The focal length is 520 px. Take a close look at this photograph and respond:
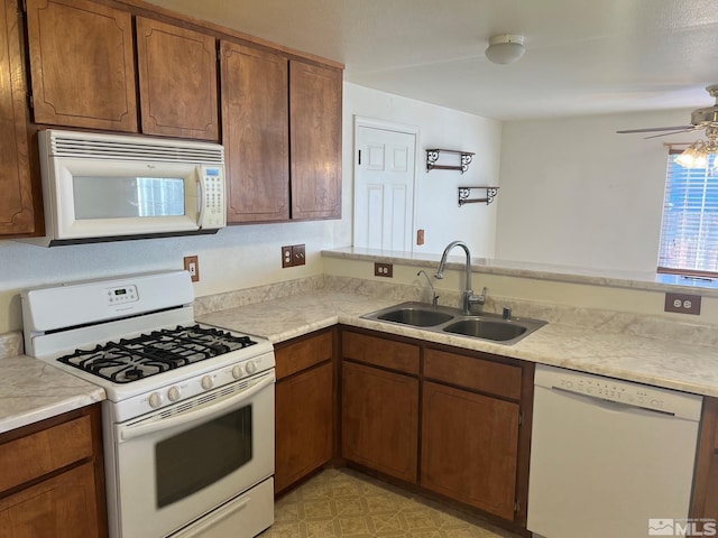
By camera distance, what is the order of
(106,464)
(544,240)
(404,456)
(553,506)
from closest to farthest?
(106,464), (553,506), (404,456), (544,240)

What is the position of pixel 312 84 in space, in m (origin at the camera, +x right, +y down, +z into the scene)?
(-0.24, -0.97, 2.71)

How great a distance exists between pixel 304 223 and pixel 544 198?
309 cm

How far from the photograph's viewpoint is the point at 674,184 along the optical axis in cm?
461

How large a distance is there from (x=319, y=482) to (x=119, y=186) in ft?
5.71

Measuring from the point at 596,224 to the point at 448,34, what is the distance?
3316 millimetres

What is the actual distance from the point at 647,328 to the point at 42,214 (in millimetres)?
2420

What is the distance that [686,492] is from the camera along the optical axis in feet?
5.88

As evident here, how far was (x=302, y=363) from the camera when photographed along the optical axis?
243 centimetres

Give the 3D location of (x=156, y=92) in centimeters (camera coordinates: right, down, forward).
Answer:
(-78, -68, 200)

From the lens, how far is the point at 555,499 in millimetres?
2070

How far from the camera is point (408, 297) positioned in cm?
296

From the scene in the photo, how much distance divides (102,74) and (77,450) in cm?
127

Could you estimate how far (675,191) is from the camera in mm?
4613

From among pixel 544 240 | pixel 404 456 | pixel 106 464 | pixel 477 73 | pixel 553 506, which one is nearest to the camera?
pixel 106 464

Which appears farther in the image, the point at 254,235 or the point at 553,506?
the point at 254,235

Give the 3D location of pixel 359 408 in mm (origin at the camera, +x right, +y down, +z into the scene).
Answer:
(3, 707, 2619)

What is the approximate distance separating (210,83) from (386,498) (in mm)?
2093

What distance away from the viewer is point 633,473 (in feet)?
6.18

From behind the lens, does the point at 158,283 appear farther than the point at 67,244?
Yes

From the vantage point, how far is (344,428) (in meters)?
2.69

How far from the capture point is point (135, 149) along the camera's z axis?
1.89 meters
